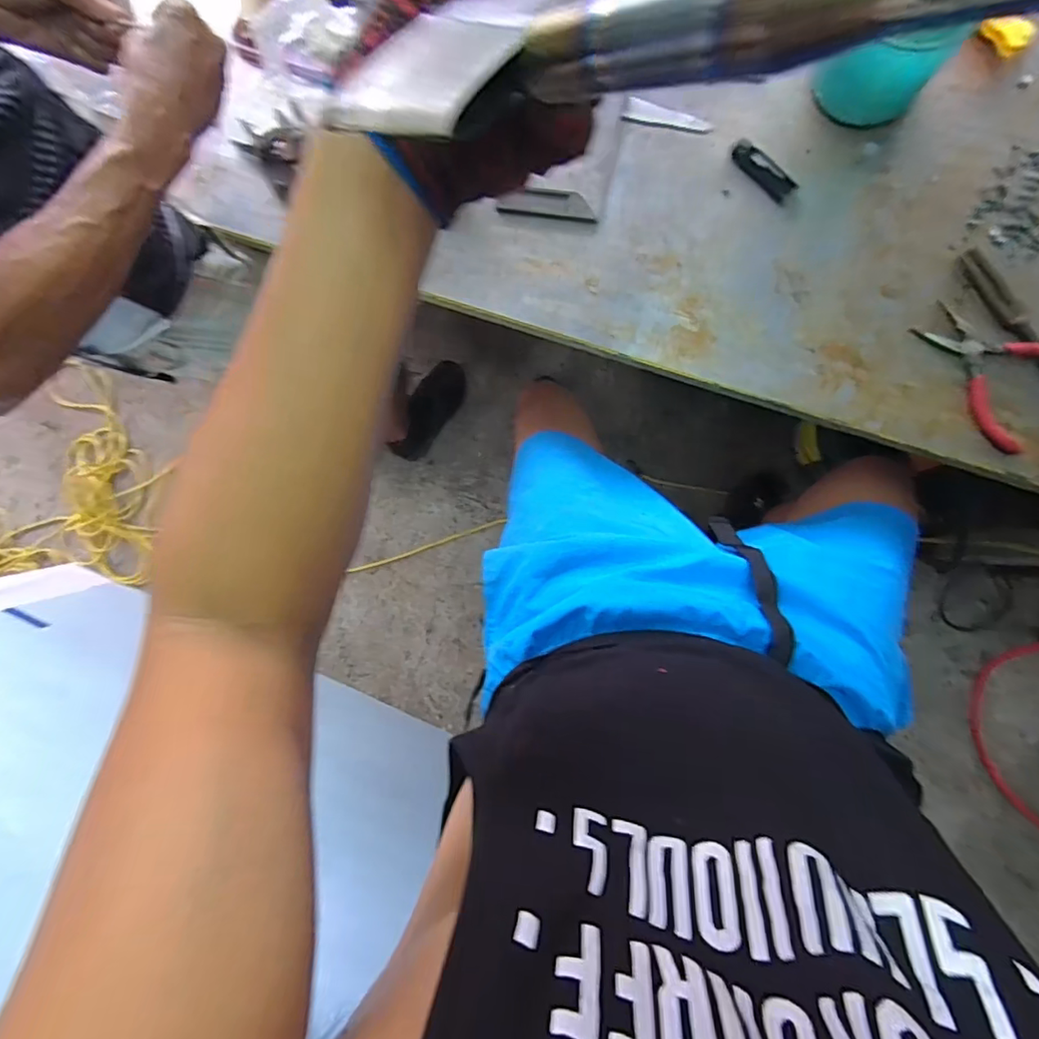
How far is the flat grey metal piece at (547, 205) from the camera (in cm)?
58.5
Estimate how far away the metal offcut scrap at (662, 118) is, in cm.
57.9
